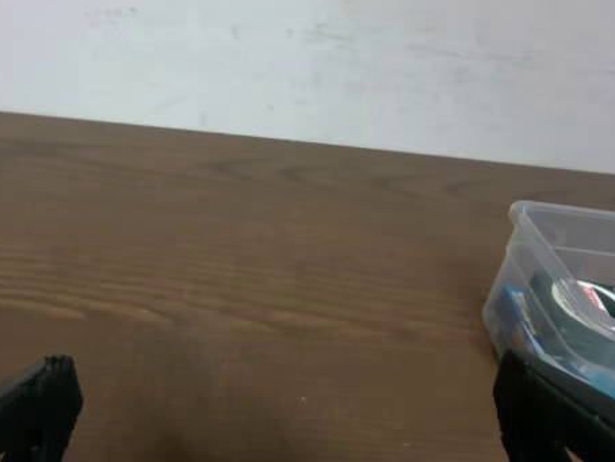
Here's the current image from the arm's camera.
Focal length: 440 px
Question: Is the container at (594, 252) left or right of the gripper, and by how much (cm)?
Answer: Something like 24.2 centimetres right.

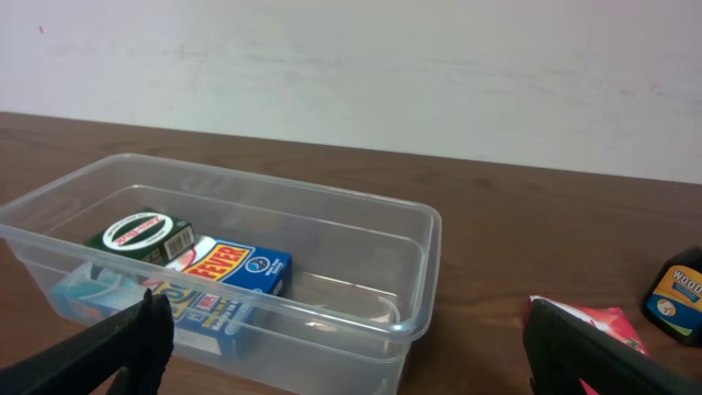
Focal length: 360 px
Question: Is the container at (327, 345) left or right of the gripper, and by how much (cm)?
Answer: Something like 1.2 centimetres left.

